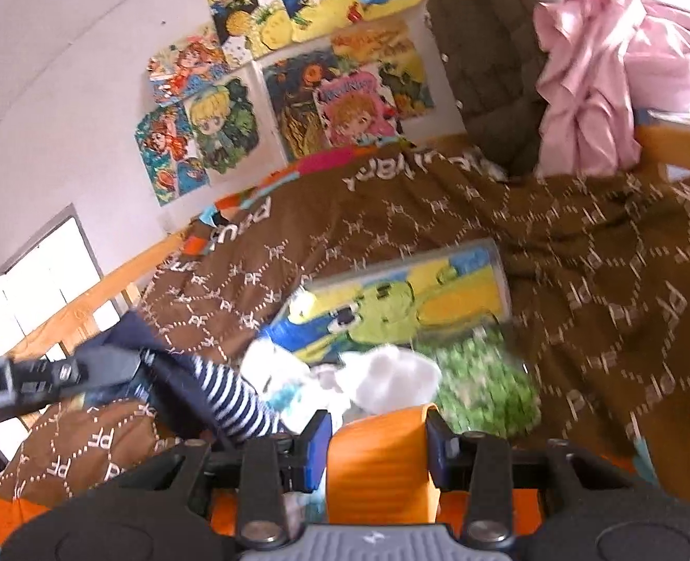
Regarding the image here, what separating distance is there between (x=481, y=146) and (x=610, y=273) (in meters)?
0.629

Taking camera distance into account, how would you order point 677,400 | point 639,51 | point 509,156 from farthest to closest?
point 509,156 > point 639,51 > point 677,400

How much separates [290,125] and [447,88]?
0.543m

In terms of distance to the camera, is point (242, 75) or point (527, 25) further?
point (242, 75)

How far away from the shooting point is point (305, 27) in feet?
3.682

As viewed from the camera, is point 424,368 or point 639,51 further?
point 639,51

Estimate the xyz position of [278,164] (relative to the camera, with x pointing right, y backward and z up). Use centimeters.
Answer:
(-23.6, -131.1, 41.1)

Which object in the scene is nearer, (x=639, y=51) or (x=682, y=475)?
(x=682, y=475)

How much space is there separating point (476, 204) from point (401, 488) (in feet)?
2.032

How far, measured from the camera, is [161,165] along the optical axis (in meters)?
1.354

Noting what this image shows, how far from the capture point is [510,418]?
0.276 metres

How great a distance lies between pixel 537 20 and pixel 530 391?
0.666 meters

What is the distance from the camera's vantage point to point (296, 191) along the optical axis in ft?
2.986

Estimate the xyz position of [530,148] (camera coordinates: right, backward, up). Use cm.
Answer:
(39.7, -74.6, 30.0)

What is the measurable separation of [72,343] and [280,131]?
945 millimetres

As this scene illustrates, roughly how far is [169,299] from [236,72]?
87.7 centimetres

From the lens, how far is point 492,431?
0.273 m

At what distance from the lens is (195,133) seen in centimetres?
129.8

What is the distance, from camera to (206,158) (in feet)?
4.355

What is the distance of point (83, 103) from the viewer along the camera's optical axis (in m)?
1.277

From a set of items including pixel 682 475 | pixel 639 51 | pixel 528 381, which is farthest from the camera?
pixel 639 51

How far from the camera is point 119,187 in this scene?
1.407 m

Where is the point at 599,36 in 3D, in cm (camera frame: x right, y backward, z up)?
(39.8, -43.8, 42.1)
